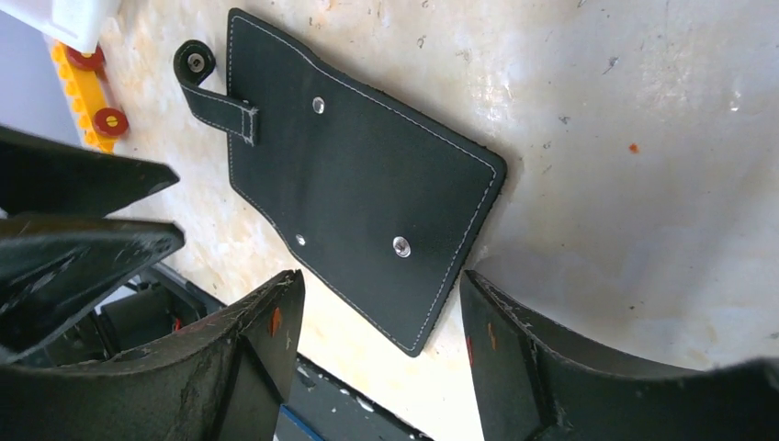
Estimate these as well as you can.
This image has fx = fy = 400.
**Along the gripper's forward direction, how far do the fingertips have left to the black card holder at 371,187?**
0.033 metres

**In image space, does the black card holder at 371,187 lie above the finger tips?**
yes

